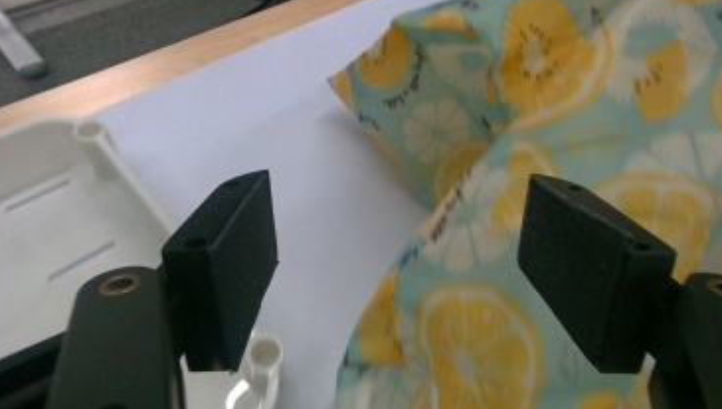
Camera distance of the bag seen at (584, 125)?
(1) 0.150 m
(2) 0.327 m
1
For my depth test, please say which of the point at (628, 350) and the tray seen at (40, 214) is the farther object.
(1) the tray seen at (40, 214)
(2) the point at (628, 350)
1
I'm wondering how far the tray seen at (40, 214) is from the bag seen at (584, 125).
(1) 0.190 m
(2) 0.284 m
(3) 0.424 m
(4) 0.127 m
2
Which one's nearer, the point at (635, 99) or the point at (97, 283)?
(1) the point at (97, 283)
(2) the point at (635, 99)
1
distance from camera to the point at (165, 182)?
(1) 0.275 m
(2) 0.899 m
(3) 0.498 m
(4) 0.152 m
1
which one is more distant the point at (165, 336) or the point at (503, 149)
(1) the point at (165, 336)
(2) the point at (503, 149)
2
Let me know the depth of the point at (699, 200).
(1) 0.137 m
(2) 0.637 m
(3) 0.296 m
1
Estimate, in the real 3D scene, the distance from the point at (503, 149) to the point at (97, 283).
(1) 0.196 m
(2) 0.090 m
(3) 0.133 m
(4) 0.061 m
3
